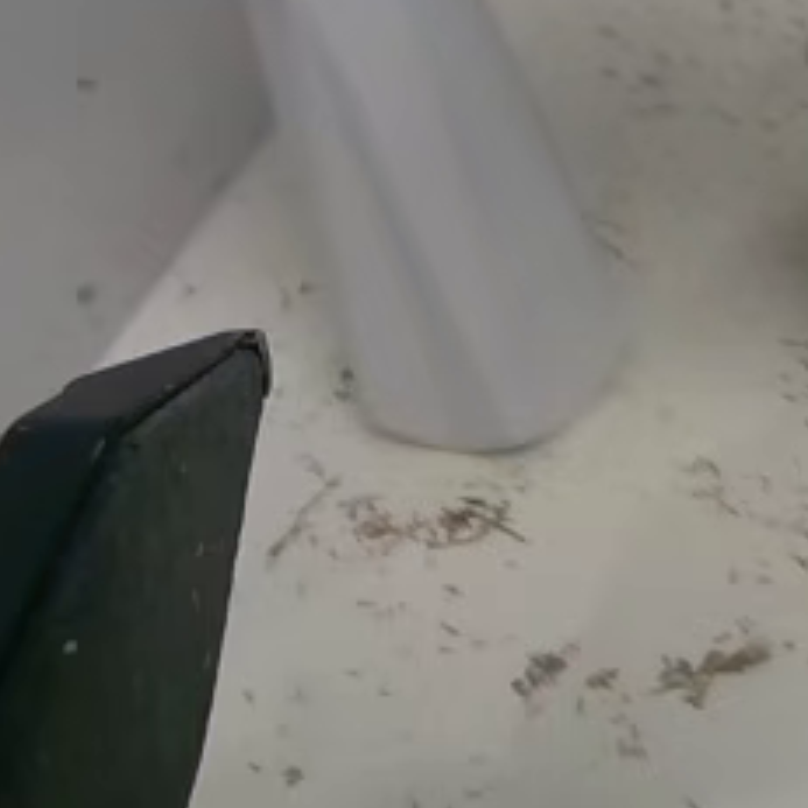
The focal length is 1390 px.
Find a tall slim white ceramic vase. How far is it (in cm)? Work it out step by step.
Position in the image: (466, 274)
Opposite edges: (311, 221), (550, 141)
Span in pixels = √((550 - 311)² + (221 - 141)²) = 252 px
Real span ≈ 5.7 cm
Depth = focal length × real span / span in pixels = 1390 × 5.7 / 252 = 31.4 cm
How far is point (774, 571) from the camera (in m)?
0.322
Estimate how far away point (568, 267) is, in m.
0.335
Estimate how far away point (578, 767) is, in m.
0.300
